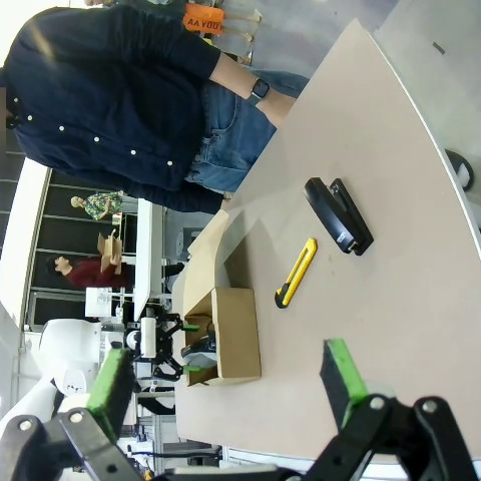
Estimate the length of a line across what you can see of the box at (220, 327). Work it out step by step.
True span ≈ 18.8 cm
Opposite edges: (218, 287), (224, 383)
Span in the image = √((224 - 218)² + (383 - 287)²) = 96 px
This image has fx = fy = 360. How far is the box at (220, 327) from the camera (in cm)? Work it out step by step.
Distance from the camera = focal length × true span / span in the image = 360 × 18.8 / 96 = 70.5 cm
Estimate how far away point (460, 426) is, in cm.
25.7
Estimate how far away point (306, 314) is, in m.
0.55
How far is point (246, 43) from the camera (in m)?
3.09
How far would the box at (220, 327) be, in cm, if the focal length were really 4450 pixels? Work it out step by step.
Distance from the camera = focal length × true span / span in the image = 4450 × 18.8 / 96 = 871.5 cm
